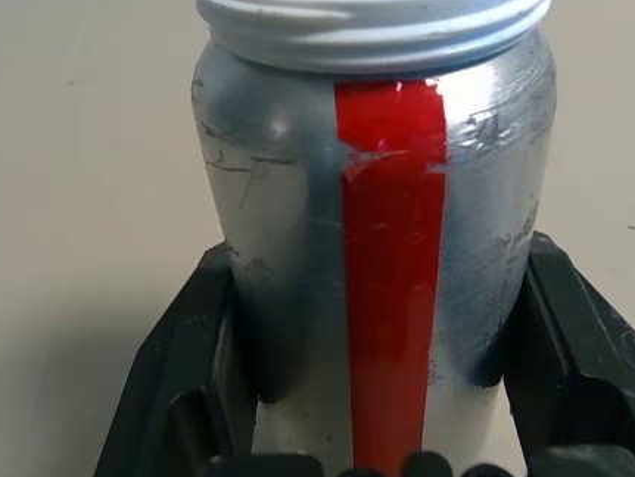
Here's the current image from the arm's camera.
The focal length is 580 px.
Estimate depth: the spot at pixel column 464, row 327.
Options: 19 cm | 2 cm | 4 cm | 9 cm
9 cm
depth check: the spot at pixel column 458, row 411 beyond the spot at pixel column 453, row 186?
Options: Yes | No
Yes
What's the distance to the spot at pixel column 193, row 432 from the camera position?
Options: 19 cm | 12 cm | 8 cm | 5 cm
8 cm
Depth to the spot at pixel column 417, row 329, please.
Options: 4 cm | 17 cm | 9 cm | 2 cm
9 cm
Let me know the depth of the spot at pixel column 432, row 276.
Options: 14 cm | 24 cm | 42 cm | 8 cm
8 cm
